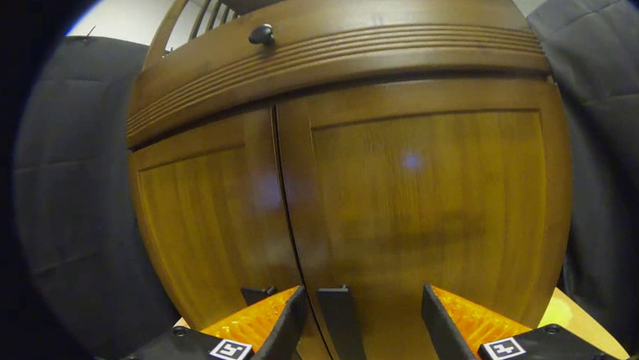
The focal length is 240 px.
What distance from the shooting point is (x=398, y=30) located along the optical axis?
0.170 metres

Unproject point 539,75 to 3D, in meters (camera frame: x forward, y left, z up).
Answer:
(0.127, -0.198, 0.121)

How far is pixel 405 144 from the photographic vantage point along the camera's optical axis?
175 millimetres

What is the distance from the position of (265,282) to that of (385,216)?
0.154 metres

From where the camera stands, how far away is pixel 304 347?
228 mm

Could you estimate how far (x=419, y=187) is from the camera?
0.175m

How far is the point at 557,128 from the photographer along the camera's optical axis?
12.5cm

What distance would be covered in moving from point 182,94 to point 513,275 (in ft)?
1.442

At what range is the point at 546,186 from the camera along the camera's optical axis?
5.38 inches

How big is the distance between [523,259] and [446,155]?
0.142m

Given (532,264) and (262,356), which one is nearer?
(262,356)

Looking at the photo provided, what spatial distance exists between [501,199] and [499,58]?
0.150 metres

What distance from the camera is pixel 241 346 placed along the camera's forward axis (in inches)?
2.75

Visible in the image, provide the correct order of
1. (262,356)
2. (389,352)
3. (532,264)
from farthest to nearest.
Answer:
(389,352), (532,264), (262,356)

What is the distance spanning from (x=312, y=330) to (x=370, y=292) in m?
0.096

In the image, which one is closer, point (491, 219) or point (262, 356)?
point (262, 356)

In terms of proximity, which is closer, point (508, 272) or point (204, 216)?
point (508, 272)

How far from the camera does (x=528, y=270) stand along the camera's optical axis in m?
0.147

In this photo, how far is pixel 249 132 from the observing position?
0.217m

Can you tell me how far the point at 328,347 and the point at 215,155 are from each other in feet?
0.908

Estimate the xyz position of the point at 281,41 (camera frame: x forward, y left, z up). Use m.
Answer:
(0.205, 0.046, 0.161)

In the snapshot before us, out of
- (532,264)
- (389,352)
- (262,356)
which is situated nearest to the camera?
(262,356)

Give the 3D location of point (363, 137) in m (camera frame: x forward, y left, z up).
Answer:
(0.185, -0.034, 0.039)
